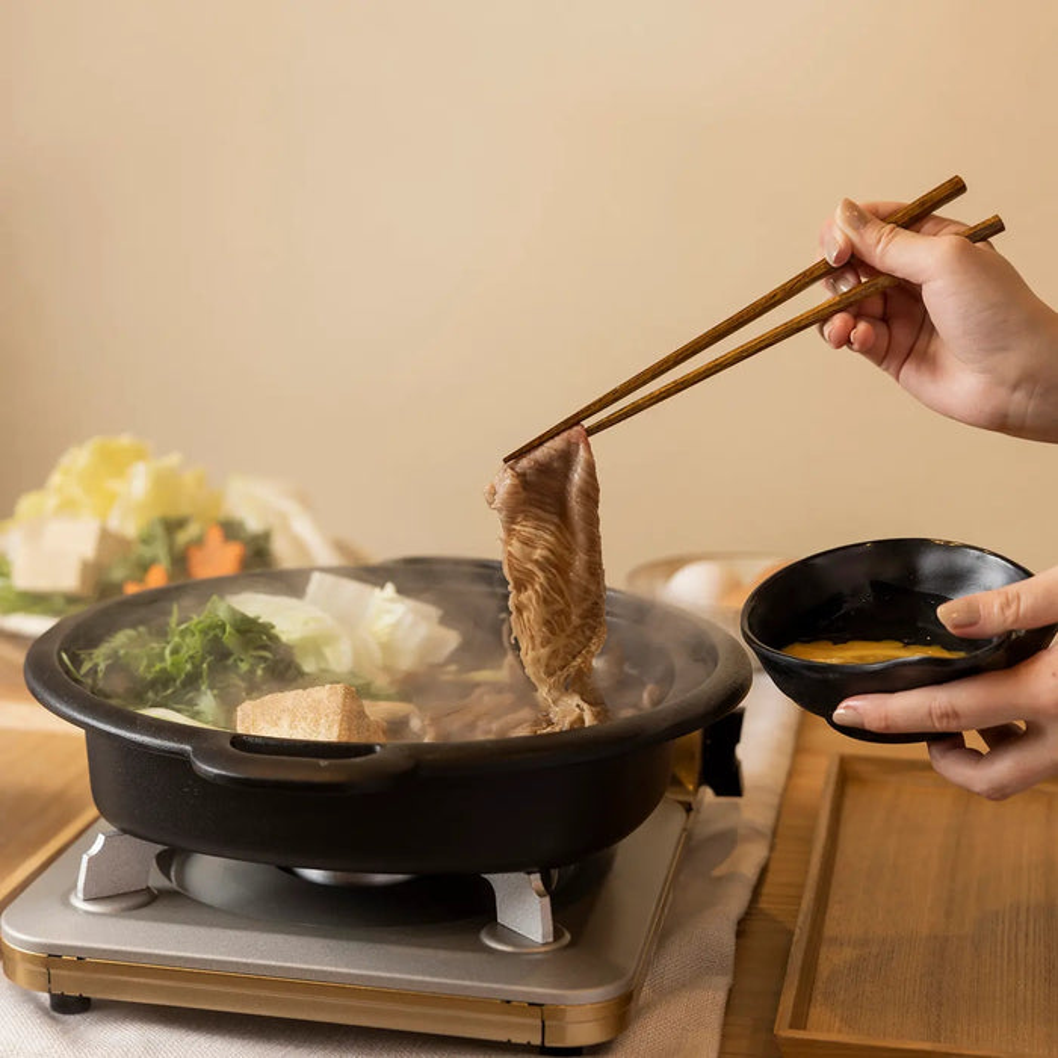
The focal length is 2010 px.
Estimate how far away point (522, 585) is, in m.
0.844
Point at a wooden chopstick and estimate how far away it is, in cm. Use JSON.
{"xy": [739, 318], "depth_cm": 82.2}
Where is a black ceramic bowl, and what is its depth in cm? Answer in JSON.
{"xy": [878, 614], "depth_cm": 85.2}
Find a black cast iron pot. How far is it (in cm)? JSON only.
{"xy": [395, 776], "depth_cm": 71.1}
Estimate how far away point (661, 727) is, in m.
0.750
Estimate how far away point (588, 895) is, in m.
0.814
